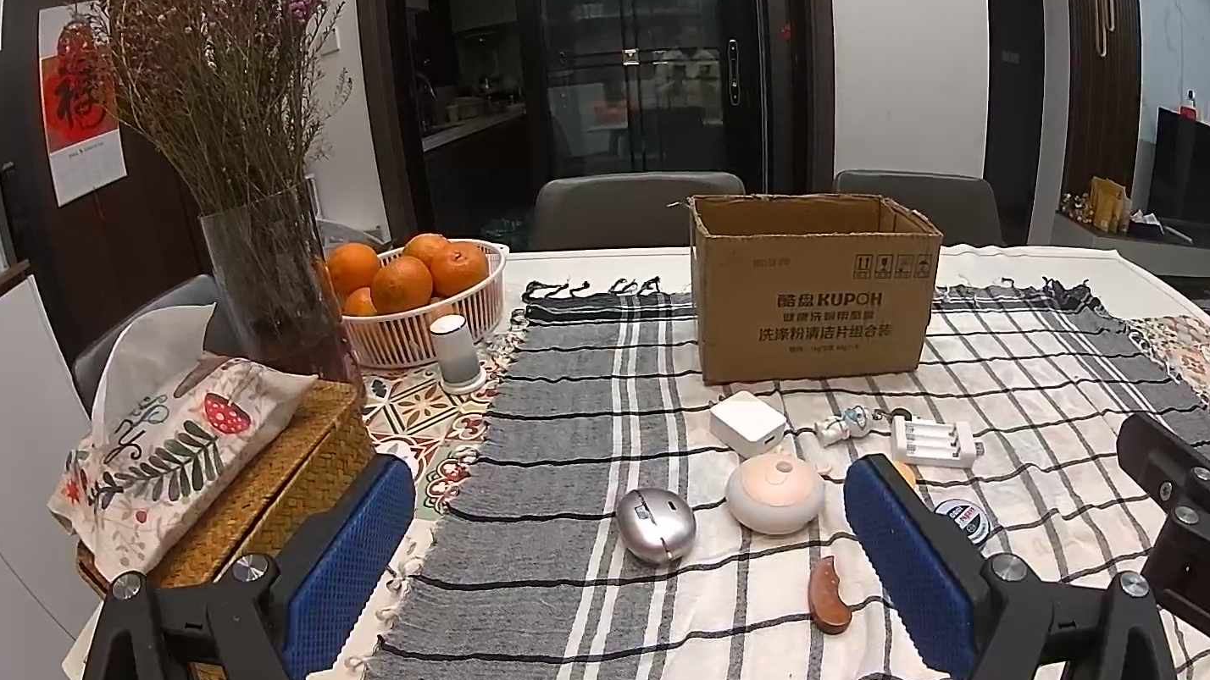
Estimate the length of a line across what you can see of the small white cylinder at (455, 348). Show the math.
Real size ≈ 8.5 cm
Endpoints: (447, 315), (466, 394)
Apparent size = √((466 - 447)² + (394 - 315)²) = 81 px
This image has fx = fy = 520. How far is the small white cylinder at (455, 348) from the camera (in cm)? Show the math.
Distance from the camera = focal length × real size / apparent size = 520 × 8.5 / 81 = 54.6 cm
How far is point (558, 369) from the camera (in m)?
0.550
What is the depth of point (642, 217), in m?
0.889
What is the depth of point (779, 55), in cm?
155.5
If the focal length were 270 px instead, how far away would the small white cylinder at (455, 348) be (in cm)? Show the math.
Distance from the camera = focal length × real size / apparent size = 270 × 8.5 / 81 = 28.3 cm
